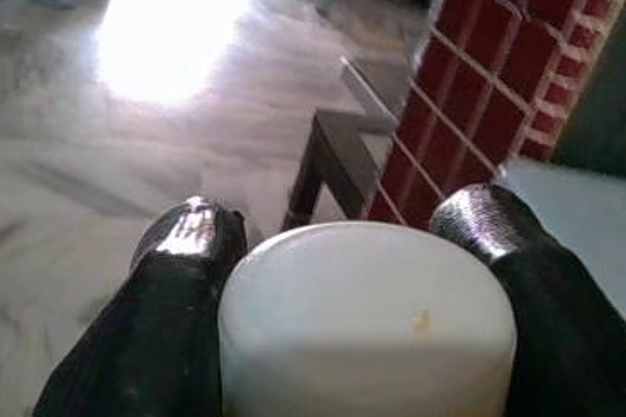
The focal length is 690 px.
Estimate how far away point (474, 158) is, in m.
0.48
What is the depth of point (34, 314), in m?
1.10
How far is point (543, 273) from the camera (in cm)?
6.9
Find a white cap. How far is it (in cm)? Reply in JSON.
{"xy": [367, 336], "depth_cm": 6.1}
